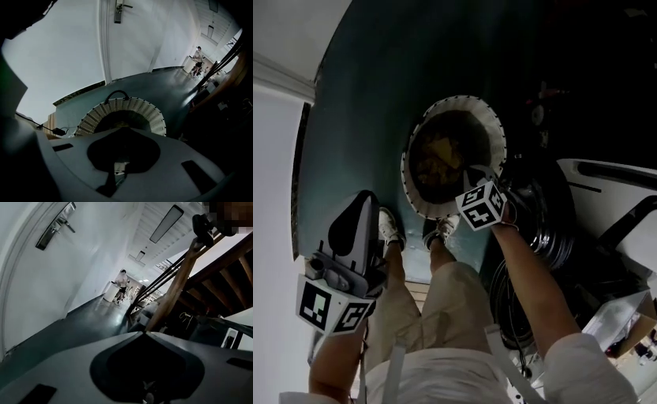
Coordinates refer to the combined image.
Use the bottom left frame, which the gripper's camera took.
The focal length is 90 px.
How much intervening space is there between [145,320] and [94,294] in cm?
160.3

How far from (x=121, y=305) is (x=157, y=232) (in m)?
3.422

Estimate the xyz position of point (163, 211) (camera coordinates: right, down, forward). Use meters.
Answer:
(0.668, -1.772, 1.226)

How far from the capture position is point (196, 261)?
1.139 meters

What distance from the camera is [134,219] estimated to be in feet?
4.764

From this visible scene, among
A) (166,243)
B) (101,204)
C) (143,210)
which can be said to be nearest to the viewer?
(101,204)

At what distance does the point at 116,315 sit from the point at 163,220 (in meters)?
2.724

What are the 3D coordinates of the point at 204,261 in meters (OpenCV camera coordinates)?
(1.098, -0.560, 0.976)

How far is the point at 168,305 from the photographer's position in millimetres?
1288

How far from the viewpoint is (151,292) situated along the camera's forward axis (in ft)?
7.464

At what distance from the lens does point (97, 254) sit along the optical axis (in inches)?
47.07

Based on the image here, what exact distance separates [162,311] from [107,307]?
2.187 m

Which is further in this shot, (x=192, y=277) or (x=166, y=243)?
(x=166, y=243)

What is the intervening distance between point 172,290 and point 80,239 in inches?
50.44

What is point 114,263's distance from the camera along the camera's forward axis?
8.478ft

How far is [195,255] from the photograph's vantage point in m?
1.113

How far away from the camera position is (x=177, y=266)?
1577mm

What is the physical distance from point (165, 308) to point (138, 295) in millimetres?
1904

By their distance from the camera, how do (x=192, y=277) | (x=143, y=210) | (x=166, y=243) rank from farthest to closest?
(x=166, y=243)
(x=143, y=210)
(x=192, y=277)

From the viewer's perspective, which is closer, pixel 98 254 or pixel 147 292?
pixel 98 254

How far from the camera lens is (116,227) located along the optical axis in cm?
108.6

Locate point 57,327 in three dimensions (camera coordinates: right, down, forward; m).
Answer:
(-0.883, 0.335, 1.107)

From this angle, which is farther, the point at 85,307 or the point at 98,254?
the point at 85,307
